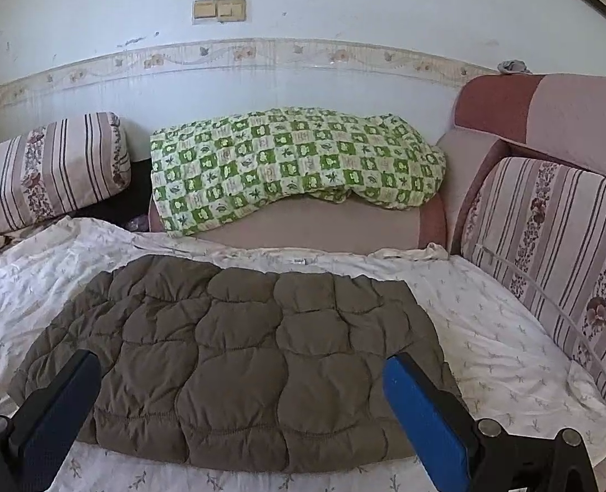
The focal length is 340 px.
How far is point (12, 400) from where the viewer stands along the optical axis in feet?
0.966

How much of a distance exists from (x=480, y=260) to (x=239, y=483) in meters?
0.766

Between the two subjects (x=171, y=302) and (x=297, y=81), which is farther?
(x=297, y=81)

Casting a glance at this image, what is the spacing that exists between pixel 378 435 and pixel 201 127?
805 millimetres

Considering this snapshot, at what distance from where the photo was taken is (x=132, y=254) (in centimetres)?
76.0

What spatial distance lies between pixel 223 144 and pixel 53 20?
0.912 m

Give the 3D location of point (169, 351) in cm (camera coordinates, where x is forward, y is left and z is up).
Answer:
(34.6, 14.6, -11.8)

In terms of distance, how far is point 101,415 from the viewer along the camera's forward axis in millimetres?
271

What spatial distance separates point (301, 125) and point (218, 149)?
0.698 feet

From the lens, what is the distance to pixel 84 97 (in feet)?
3.053

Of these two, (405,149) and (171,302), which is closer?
(171,302)

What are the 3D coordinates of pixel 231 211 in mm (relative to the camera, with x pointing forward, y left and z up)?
(790, 167, 82)

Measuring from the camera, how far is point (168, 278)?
18.17 inches

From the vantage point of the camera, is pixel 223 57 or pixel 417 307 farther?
pixel 223 57

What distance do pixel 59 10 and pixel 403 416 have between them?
1456 mm

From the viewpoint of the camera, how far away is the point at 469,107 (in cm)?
97.3

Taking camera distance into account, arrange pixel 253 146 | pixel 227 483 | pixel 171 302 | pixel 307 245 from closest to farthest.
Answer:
pixel 227 483
pixel 171 302
pixel 253 146
pixel 307 245

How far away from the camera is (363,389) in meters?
0.342

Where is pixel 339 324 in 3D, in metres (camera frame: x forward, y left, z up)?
(0.434, -0.049, -0.101)

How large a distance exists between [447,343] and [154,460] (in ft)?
1.592

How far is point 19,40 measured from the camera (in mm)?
787

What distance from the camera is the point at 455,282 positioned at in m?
0.751

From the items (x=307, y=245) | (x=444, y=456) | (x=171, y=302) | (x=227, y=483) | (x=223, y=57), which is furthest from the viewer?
(x=223, y=57)
